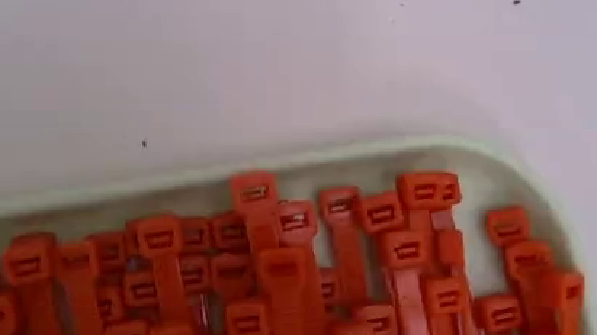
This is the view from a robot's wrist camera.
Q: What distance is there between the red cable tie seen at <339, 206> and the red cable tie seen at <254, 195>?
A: Somewhere around 22 mm.
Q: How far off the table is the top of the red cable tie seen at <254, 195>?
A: It reaches 18 mm.
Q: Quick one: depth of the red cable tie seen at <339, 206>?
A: Close to 133 mm.
